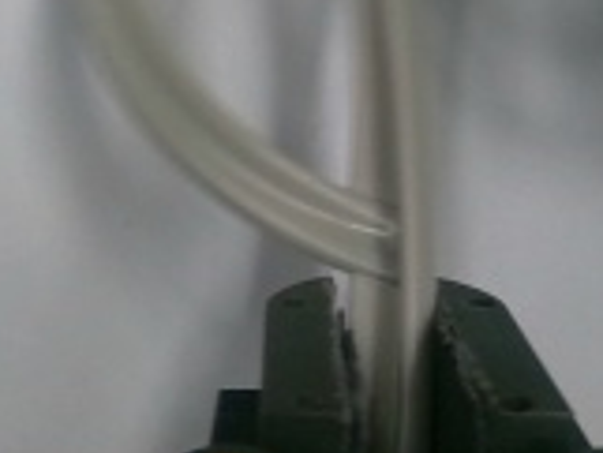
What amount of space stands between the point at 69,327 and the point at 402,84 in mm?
60

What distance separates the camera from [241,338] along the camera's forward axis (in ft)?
0.41

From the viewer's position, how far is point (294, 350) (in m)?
0.09

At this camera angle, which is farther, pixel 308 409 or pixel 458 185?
pixel 458 185

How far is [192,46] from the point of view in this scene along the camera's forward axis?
14.7cm

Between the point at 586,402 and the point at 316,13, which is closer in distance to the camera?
the point at 586,402

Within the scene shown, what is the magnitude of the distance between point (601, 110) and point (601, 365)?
1.92 inches

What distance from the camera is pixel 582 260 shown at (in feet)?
0.44

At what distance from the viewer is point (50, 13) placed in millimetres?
148

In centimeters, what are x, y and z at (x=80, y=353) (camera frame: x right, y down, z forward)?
(-3.3, 1.9, 12.0)

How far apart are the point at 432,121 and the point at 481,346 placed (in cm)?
6.6

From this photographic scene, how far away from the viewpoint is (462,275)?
5.17 inches

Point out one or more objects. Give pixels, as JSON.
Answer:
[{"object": "hanger", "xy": [398, 248]}]

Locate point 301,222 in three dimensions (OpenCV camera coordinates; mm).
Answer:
(0, 0, 100)

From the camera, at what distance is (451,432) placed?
0.08 metres

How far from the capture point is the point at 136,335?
0.12 metres

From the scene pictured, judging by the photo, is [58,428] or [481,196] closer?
[58,428]

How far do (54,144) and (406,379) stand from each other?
0.08 m
